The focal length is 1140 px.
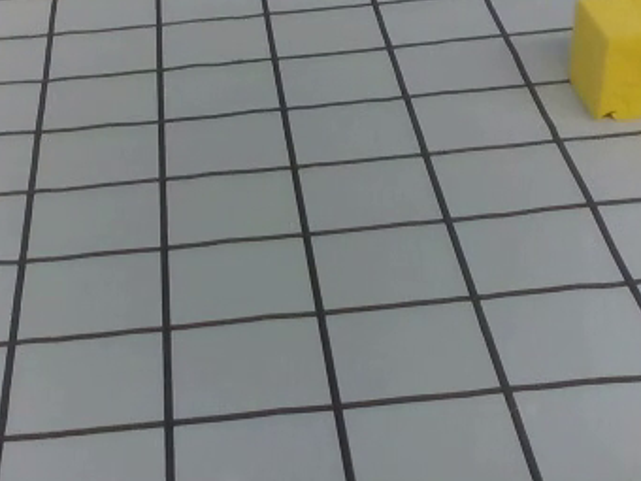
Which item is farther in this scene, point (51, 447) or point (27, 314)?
point (27, 314)

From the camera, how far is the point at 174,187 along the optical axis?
453mm

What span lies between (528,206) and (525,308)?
0.193 ft

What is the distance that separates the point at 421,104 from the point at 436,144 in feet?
0.102

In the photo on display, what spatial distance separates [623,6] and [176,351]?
231 millimetres

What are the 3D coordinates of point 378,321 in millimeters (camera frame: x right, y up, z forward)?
(19, -27, 385)

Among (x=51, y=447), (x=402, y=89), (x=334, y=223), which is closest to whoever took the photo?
(x=51, y=447)

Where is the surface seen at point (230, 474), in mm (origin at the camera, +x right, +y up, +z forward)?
(-26, -69, 334)

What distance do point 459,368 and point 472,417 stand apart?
21 millimetres

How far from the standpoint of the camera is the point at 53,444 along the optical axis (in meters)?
0.345

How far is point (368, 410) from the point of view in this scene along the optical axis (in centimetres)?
35.3

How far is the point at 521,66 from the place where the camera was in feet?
1.696

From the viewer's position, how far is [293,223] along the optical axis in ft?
1.414

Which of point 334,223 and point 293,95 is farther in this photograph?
point 293,95

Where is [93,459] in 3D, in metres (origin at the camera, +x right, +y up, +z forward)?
(-0.068, -0.066, 0.340)

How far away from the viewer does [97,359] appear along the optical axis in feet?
1.227

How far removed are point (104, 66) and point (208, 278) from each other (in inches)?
6.70

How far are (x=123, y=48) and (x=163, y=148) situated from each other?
0.095 m

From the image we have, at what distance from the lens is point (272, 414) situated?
1.158 feet

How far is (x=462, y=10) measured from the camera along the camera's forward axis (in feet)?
1.846

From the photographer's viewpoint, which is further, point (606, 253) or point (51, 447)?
point (606, 253)

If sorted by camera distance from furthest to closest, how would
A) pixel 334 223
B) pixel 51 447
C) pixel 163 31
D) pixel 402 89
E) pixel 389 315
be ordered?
pixel 163 31 > pixel 402 89 > pixel 334 223 > pixel 389 315 > pixel 51 447

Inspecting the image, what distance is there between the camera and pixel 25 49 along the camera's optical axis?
0.549 m
